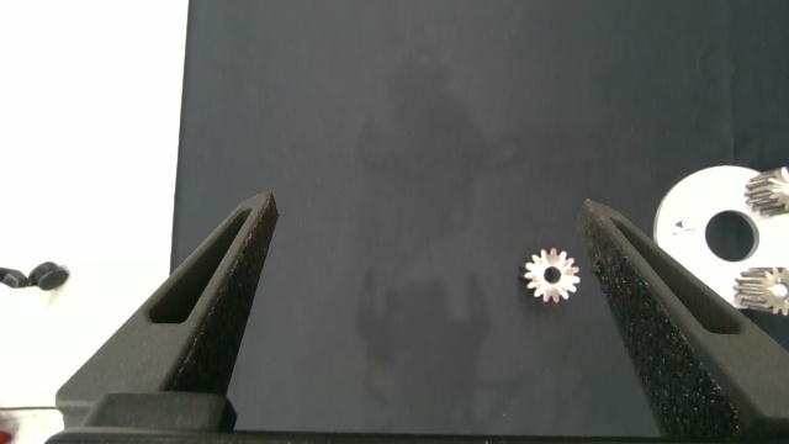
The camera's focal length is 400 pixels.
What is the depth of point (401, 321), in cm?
40.9
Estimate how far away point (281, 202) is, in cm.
43.3
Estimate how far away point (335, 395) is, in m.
0.405
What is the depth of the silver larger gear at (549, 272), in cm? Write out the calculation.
True size ≈ 4.7 cm
Edges: (532, 256), (568, 291)
Apparent size = √((568 - 532)² + (291 - 256)²) = 50 px
Depth = focal length · true size / apparent size = 400 · 4.7 / 50 = 37.6 cm
